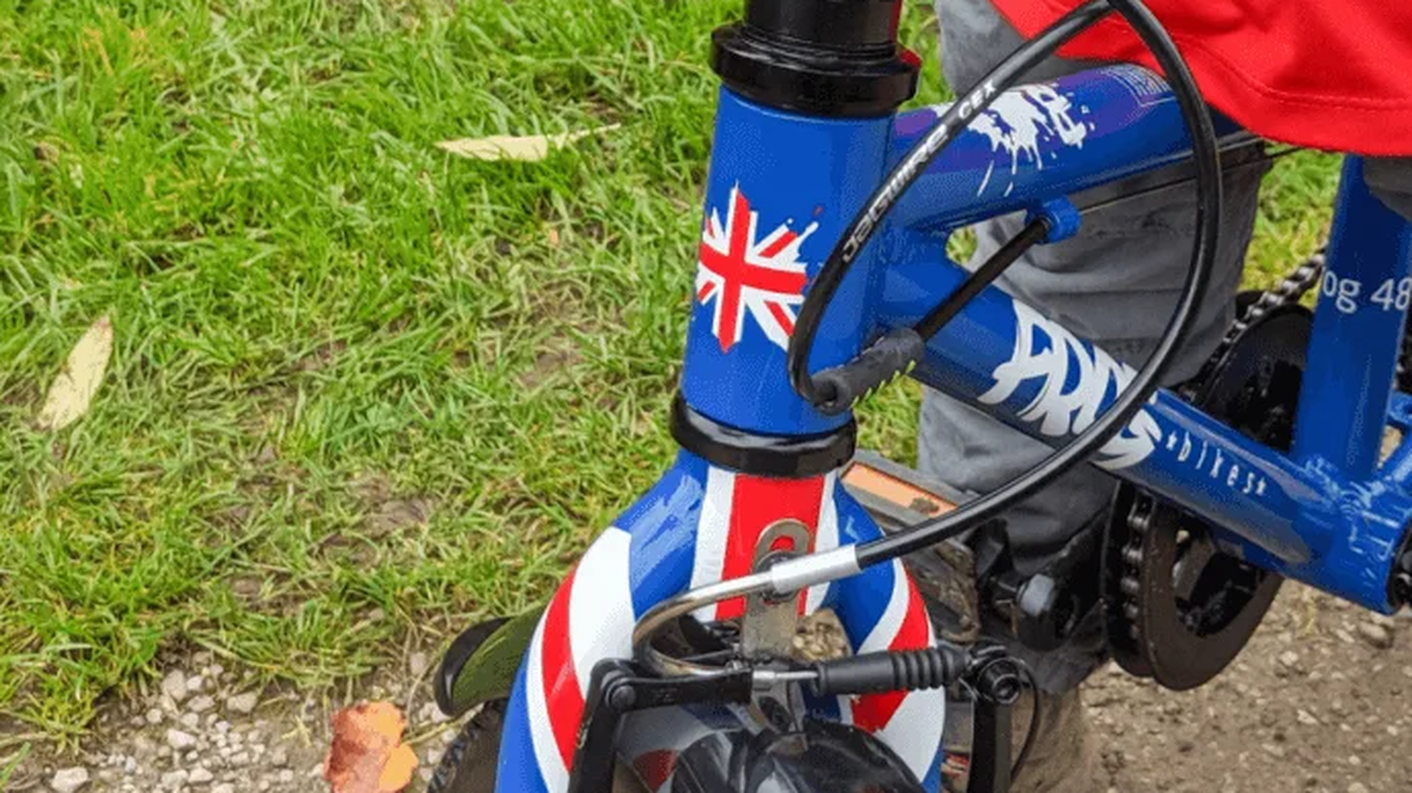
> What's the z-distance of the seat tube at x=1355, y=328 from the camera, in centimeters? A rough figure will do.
122 centimeters
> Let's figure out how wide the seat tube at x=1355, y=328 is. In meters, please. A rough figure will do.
0.04 meters
